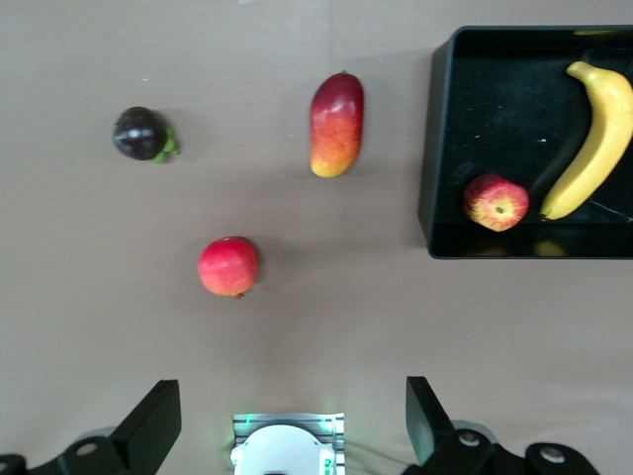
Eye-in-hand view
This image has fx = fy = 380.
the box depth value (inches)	18.8
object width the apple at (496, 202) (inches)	3.0
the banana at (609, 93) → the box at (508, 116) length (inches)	4.2
